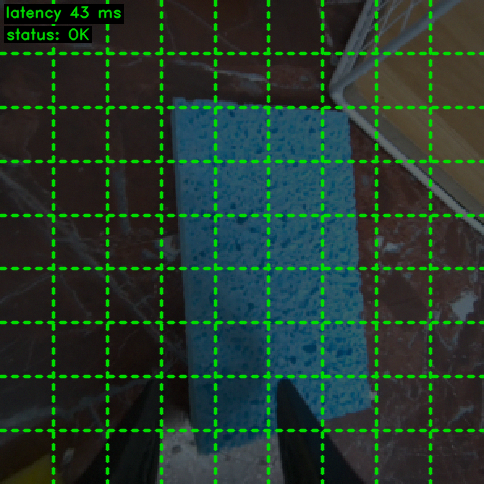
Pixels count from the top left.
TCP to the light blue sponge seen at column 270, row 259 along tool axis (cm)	3.3
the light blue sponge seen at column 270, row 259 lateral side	right
